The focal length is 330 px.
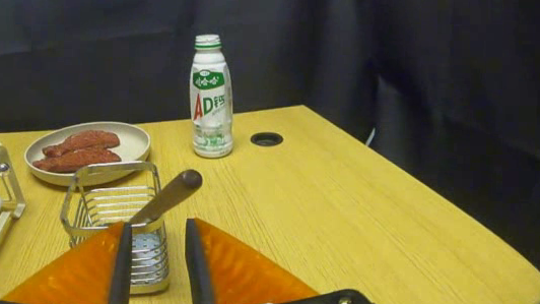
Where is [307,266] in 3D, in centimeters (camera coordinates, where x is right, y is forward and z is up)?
(4.3, 30.1, -12.4)

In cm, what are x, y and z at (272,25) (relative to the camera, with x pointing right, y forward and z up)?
(1.8, 66.9, 30.2)

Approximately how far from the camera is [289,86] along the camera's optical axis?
747mm

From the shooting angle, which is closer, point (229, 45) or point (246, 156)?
point (246, 156)

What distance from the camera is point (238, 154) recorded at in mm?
520

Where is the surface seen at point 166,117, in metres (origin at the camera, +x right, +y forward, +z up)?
(-0.216, 0.674, 0.082)

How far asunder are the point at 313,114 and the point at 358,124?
248 mm

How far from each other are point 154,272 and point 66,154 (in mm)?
318

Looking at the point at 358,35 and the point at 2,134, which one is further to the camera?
the point at 358,35

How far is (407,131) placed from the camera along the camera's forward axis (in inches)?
31.44

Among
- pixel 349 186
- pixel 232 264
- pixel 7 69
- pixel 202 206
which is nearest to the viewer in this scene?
pixel 232 264

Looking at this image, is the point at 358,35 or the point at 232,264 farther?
the point at 358,35

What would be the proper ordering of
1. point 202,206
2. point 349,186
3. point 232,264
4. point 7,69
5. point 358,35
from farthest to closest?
point 358,35 → point 7,69 → point 349,186 → point 202,206 → point 232,264

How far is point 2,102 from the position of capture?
1.727 feet

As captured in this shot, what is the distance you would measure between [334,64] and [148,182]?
551 mm

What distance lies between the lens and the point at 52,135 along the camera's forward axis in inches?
19.14

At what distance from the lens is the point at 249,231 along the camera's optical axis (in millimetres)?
349

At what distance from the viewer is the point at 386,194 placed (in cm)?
41.2

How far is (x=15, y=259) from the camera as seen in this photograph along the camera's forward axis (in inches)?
9.75

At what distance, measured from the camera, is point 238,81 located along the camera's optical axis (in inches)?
27.35

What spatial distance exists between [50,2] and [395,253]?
736 mm

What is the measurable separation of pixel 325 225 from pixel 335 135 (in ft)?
0.851

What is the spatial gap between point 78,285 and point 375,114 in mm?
882
